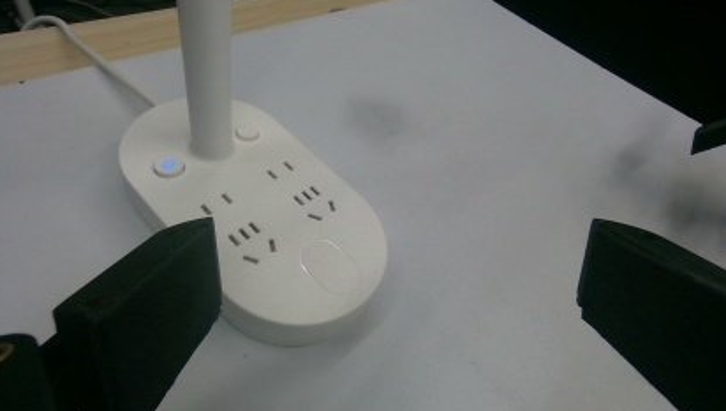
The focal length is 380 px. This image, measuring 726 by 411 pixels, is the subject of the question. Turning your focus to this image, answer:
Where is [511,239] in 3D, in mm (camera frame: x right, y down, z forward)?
(113, 25, 288)

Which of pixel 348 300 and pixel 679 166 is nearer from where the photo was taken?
pixel 348 300

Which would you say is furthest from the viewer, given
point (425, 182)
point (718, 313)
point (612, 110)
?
point (612, 110)

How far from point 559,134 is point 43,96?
1.472ft

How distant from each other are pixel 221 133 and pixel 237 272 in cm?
7.9

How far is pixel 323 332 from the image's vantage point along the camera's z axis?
0.192 m

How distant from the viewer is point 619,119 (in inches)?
17.96

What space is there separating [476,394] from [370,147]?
192mm

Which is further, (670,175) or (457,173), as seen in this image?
(670,175)

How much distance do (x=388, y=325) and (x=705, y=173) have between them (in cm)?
43.7

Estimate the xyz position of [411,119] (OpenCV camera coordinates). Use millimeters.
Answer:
(44, -79, 351)

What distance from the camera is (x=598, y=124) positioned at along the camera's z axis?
0.435m

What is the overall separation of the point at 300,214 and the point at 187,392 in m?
0.102

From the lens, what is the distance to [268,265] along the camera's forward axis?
191mm

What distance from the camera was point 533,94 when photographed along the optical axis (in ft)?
1.447

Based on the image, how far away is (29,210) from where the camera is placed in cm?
20.8

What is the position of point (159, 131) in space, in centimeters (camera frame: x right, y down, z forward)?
(-12.2, -4.4, 22.6)

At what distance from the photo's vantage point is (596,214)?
332 mm

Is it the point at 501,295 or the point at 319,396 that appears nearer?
the point at 319,396

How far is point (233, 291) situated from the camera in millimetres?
178

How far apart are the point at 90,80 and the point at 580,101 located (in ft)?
1.639

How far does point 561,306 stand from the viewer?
26.1cm

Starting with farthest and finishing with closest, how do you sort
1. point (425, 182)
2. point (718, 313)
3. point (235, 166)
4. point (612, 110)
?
point (612, 110) > point (425, 182) > point (235, 166) > point (718, 313)
